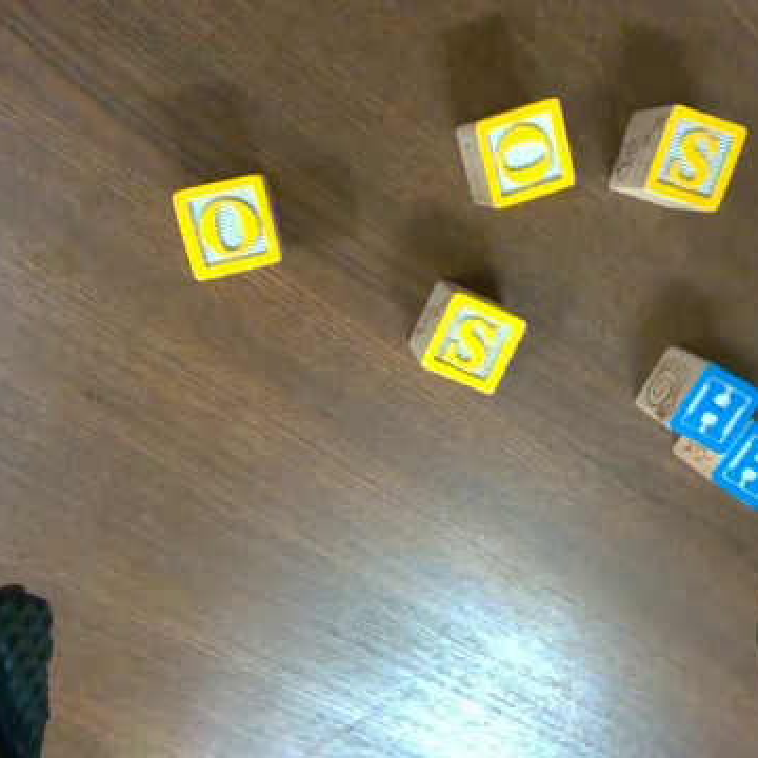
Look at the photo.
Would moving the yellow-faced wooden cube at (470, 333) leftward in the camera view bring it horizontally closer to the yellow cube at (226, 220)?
yes
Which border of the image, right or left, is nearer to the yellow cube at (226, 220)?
left
